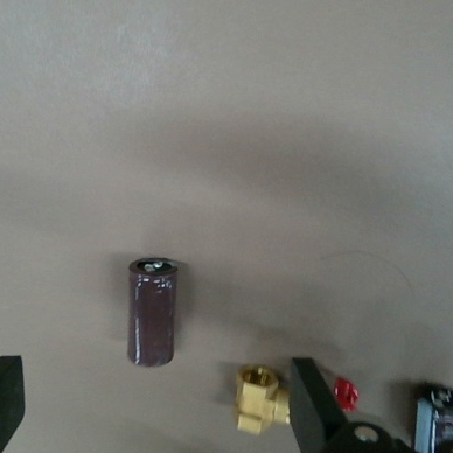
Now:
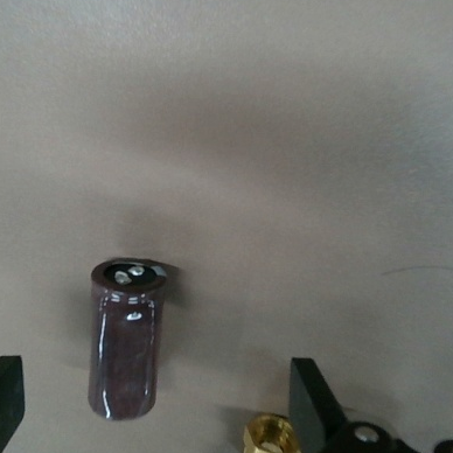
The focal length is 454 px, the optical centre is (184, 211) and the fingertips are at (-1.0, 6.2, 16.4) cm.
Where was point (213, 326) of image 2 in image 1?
[211, 298]
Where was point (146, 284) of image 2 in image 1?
[165, 270]
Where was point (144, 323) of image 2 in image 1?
[164, 297]
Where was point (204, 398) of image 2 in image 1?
[206, 351]
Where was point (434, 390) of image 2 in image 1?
[365, 339]
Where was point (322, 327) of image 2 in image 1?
[286, 298]
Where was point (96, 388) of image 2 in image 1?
[132, 345]
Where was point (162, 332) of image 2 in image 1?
[176, 304]
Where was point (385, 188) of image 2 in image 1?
[324, 198]
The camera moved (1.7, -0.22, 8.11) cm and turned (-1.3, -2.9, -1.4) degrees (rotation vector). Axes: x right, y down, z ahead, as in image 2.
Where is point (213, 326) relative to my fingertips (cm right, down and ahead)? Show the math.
In image 1: (211, 298)
Lens distortion: small
Without the rotation = (211, 298) rotated by (1.3, 2.9, 1.4) degrees = (232, 289)
Parallax in y = 289 - 326 = -37 px
Pixels from centre = 289 - 211 = 78 px
Depth = (focal length * move down - pixels from centre * move ahead) / parallax = (454 * (-0.22) - 78 * 8.11) / (-37) = (-99.88 - 632.58) / (-37) = -732.46 / (-37) = 19.8 cm
Right of the camera = (x - centre x) * depth / focal length = (213 - 184) * 19.8 / 454 = 1.3 cm
Down from the camera = (y - centre y) * depth / focal length = (326 - 211) * 19.8 / 454 = 5.0 cm
From the fingertips = (right, down, depth) - fingertips = (1.3, 5.0, 19.8) - (-1.0, 6.2, 16.4) = (2.3, -1.2, 3.4) cm
Between the fingers? no
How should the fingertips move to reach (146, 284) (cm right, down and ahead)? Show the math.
In image 1: (165, 270)
Lens distortion: small
Without the rotation = (165, 270) rotated by (1.3, 2.9, 1.4) degrees = (187, 259)
Parallax in x = 187 - 146 = 41 px
Pixels from centre = 187 - 184 = 3 px
Depth = (focal length * move right - pixels from centre * move ahead) / parallax = (454 * 1.7 - 3 * 8.11) / 41 = (771.8 - 24.33) / 41 = 747.47 / 41 = 18.2 cm
Right of the camera = (x - centre x) * depth / focal length = (146 - 184) * 18.2 / 454 = -1.5 cm
Down from the camera = (y - centre y) * depth / focal length = (284 - 211) * 18.2 / 454 = 2.9 cm
From the fingertips = (right, down, depth) - fingertips = (-1.5, 2.9, 18.2) - (-1.0, 6.2, 16.4) = (-0.5, -3.3, 1.8) cm
Between the fingers? no
